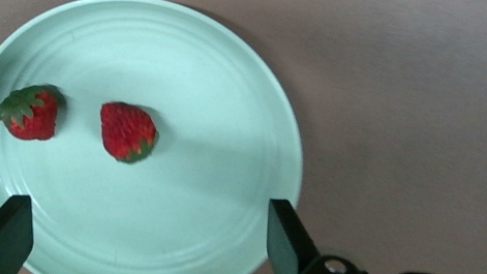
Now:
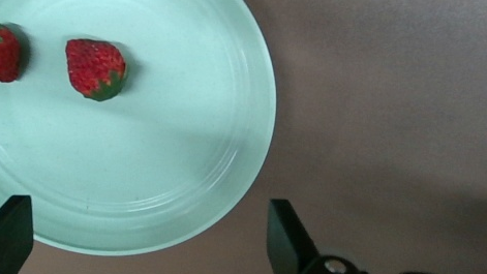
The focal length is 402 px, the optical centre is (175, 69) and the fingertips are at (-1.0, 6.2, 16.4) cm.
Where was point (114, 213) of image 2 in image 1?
[141, 266]
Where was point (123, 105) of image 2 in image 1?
[153, 165]
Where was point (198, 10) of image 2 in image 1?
[225, 75]
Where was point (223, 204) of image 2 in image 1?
[249, 260]
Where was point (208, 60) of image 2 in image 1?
[235, 122]
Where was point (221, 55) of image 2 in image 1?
[248, 116]
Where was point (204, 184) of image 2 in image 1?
[230, 239]
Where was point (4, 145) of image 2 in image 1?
[37, 198]
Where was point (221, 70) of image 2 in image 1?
[248, 131]
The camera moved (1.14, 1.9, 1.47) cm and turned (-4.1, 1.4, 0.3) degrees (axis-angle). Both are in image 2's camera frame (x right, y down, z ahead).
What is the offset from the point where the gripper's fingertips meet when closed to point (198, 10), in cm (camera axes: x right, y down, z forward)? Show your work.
Match in image 1: (225, 75)
Lens distortion: small
Without the rotation = (225, 75) rotated by (4.1, -1.4, -0.3) degrees = (215, 46)
Disparity in y = 46 - 10 = 36 px
Pixels from centre = 46 - 69 = -23 px
Depth = (focal length · move down - pixels from centre · move ahead) / disparity = (402 · 1.9 - (-23) · 1.47) / 36 = (763.8 - (-33.81)) / 36 = 797.61 / 36 = 22.2 cm
Right of the camera = (x - centre x) · depth / focal length = (198 - 175) · 22.2 / 402 = 1.3 cm
Down from the camera = (y - centre y) · depth / focal length = (10 - 69) · 22.2 / 402 = -3.3 cm
From the fingertips = (right, down, depth) - fingertips = (1.3, -3.3, 22.2) - (-1.0, 6.2, 16.4) = (2.3, -9.5, 5.8) cm
If I closed now, would that point be between the fingertips? no
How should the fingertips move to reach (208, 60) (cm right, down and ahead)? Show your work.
Match in image 1: (235, 122)
Lens distortion: small
Without the rotation = (235, 122) rotated by (4.1, -1.4, -0.3) degrees = (225, 93)
Disparity in y = 93 - 60 = 33 px
Pixels from centre = 93 - 69 = 24 px
Depth = (focal length · move down - pixels from centre · move ahead) / disparity = (402 · 1.9 - 24 · 1.47) / 33 = (763.8 - 35.28) / 33 = 728.52 / 33 = 22.1 cm
Right of the camera = (x - centre x) · depth / focal length = (208 - 175) · 22.1 / 402 = 1.8 cm
Down from the camera = (y - centre y) · depth / focal length = (60 - 69) · 22.1 / 402 = -0.5 cm
From the fingertips = (right, down, depth) - fingertips = (1.8, -0.5, 22.1) - (-1.0, 6.2, 16.4) = (2.8, -6.7, 5.7) cm
If I closed now, would that point be between the fingertips? no
